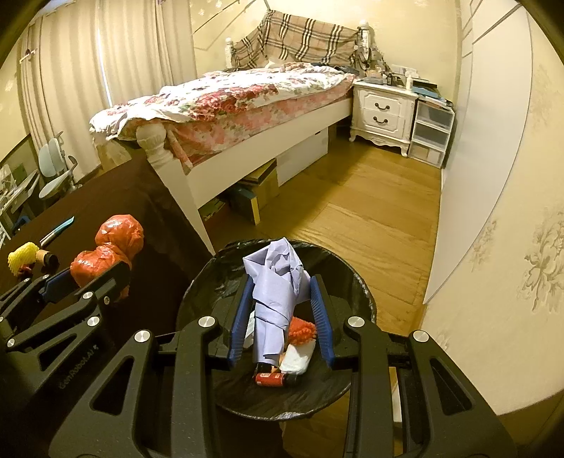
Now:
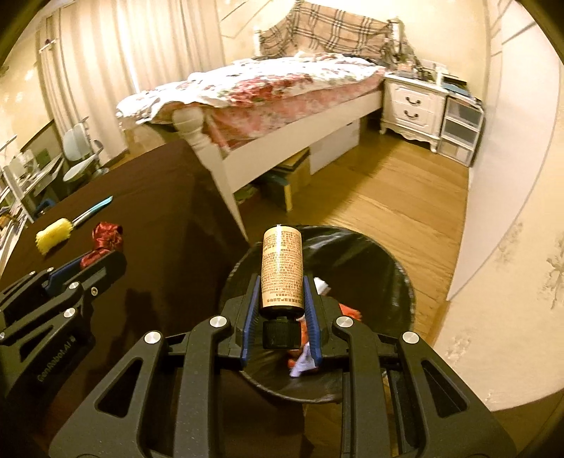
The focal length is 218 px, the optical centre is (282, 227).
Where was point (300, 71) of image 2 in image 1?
[266, 82]
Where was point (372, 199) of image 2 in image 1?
[341, 207]
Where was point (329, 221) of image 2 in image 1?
[297, 232]
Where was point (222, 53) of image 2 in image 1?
[195, 65]
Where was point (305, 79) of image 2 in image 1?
[269, 89]
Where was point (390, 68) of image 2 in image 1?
[359, 75]
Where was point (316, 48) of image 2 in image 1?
[286, 58]
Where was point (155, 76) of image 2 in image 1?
[128, 90]
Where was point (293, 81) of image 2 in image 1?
[257, 92]
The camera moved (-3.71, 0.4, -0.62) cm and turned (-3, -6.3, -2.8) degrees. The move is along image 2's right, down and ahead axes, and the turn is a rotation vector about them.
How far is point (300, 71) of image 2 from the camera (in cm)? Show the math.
Same point in image 1: (266, 82)
Lens distortion: too large to triangulate
Depth by eye ≈ 81.4 cm
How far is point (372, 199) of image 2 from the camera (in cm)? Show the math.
Same point in image 1: (341, 207)
Lens distortion: too large to triangulate
Depth by eye ≈ 108.5 cm
